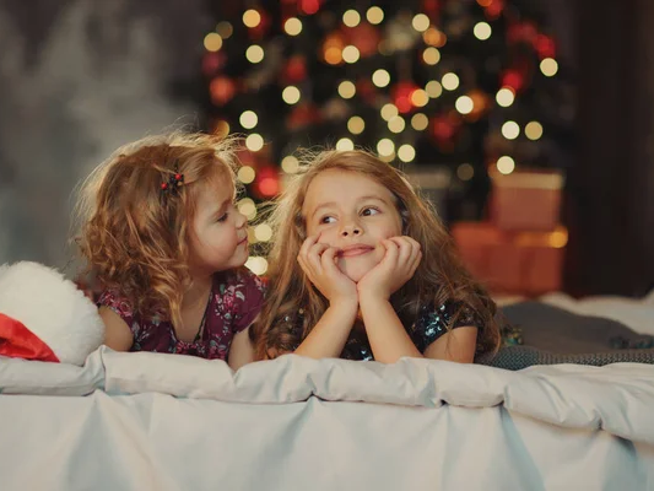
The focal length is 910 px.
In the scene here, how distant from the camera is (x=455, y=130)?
16.8ft

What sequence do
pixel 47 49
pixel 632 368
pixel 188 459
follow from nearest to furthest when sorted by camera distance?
pixel 188 459
pixel 632 368
pixel 47 49

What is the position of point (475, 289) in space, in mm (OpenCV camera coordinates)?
(303, 89, 1859)

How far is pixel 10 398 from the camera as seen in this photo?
4.11 ft

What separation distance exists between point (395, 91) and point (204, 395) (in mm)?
3752

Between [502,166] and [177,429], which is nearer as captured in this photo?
[177,429]

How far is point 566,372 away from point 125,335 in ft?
2.66

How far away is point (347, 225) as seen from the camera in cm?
168

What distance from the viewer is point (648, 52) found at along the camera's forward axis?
16.3 ft

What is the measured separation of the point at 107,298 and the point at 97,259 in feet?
0.28

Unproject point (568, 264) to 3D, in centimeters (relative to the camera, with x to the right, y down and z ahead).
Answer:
(147, 12, 556)

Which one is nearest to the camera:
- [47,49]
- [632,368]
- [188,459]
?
[188,459]

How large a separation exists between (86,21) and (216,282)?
3.35 meters

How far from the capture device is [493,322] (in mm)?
1777

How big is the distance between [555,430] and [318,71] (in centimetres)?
372

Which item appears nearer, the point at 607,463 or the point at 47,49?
the point at 607,463

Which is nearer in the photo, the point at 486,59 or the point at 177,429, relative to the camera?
the point at 177,429

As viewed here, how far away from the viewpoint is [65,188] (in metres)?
4.84

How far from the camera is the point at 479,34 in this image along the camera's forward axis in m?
4.86

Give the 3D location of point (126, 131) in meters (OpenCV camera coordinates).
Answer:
(-1.09, -0.62, 4.97)

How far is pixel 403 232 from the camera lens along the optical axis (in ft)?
5.99

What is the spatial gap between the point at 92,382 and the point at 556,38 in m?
4.82

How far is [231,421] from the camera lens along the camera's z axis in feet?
4.15
